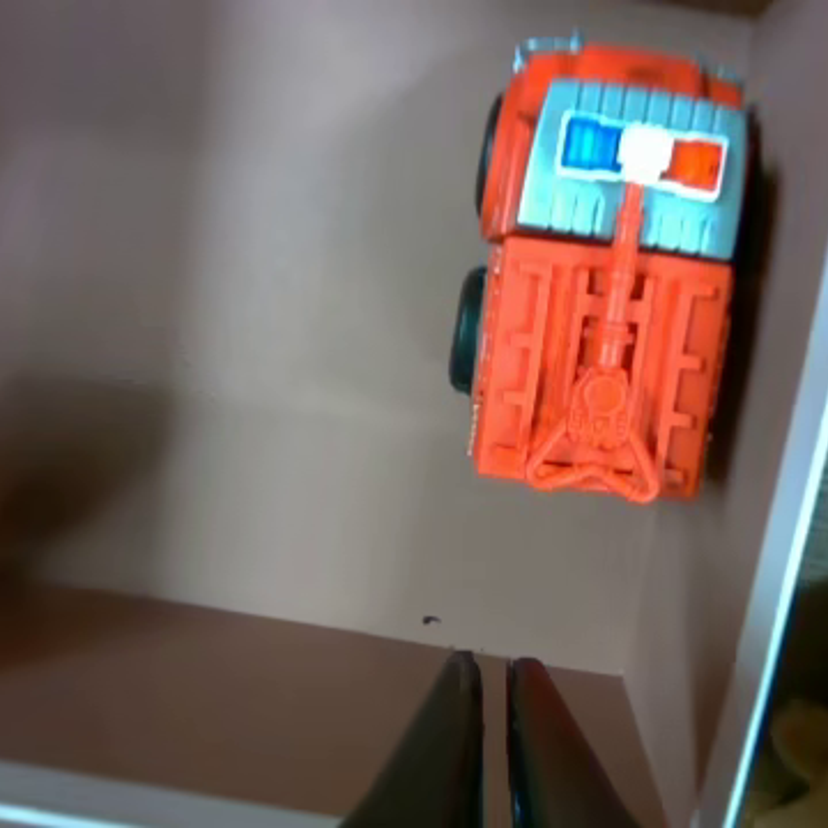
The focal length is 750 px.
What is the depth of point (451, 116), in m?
0.204
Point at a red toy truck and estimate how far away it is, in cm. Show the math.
Pixel: (615, 159)
Edge pixels: (567, 488), (632, 51)
Size in the image = sqrt((632 - 567)^2 + (488 - 51)^2) = 442 px
Physical size: about 8.5 cm
Depth = focal length * physical size / size in the image = 750 * 8.5 / 442 = 14.4 cm
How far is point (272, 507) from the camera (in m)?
0.217
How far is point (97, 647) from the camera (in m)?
0.189
